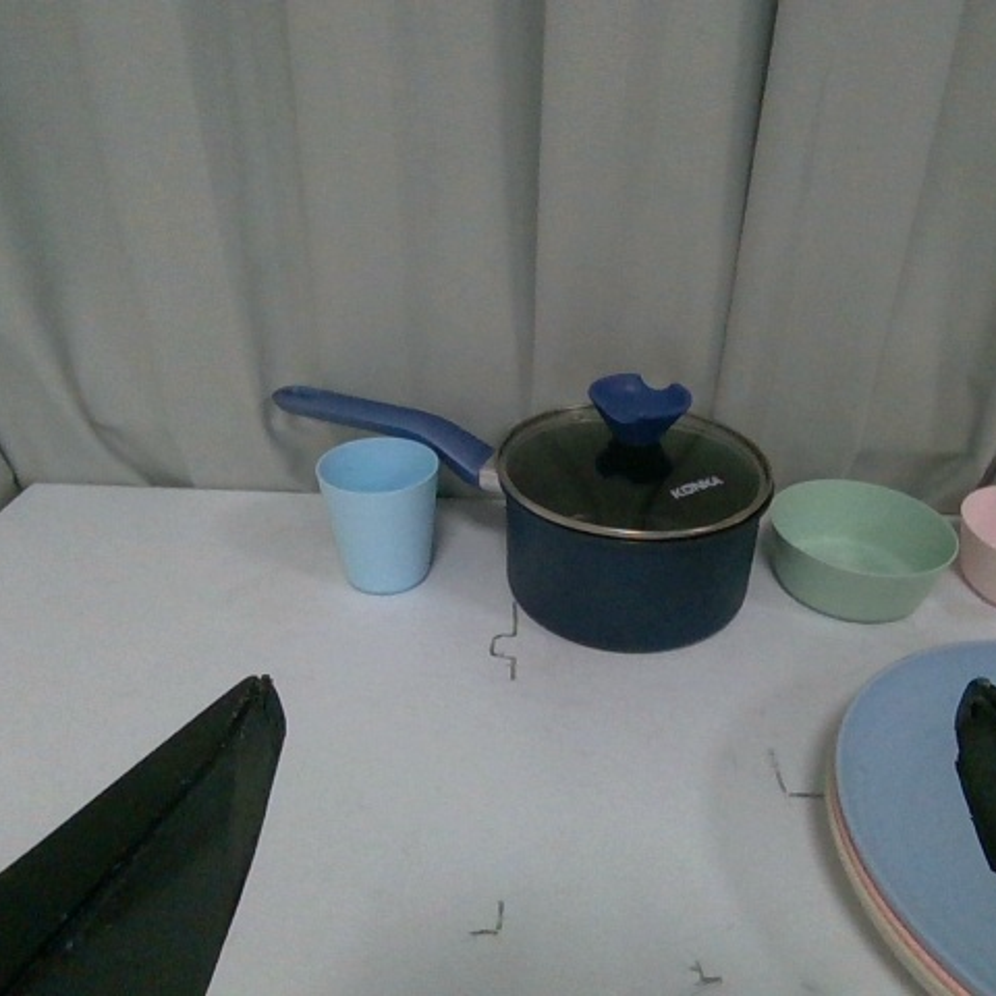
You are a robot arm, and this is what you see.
> Does the end effector need a leftward or rightward shift to align with the light blue cup?
[A] right
[B] left
B
> Question for the scene: gripper goes 70 centimeters ahead in its facing direction — is the light blue cup still beyond it?
[A] Yes
[B] No
B
